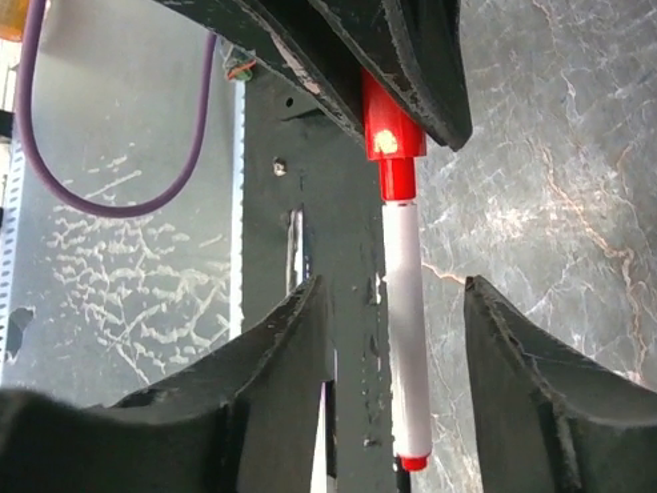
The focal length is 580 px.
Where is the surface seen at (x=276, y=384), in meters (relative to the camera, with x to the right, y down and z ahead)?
(-0.007, 0.020, 0.086)

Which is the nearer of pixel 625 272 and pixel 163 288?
pixel 625 272

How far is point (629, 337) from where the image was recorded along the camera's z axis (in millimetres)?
215

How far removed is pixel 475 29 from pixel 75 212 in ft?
1.321

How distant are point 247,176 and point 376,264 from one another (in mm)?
122

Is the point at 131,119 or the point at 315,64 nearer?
the point at 315,64

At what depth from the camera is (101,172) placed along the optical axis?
0.516 meters

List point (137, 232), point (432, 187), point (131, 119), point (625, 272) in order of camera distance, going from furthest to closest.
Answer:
point (131, 119)
point (137, 232)
point (432, 187)
point (625, 272)

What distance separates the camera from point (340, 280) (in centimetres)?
32.0

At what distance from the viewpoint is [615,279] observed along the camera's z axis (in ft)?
0.725

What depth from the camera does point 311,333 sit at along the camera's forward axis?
0.114m

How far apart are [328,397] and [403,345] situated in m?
0.182

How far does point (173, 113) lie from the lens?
45.4cm

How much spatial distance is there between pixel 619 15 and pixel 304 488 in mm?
231

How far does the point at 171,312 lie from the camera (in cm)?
42.0

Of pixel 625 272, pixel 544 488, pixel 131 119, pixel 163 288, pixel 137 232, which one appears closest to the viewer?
pixel 544 488

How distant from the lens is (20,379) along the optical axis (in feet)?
1.854

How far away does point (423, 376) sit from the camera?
0.148 meters

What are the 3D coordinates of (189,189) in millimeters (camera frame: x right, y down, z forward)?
(-97, -41, 425)

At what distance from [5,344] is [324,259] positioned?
0.413 m

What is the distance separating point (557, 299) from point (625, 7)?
0.129m

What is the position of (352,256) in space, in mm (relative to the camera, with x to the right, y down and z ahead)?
(14, 5, 316)

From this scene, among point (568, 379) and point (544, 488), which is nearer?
point (544, 488)
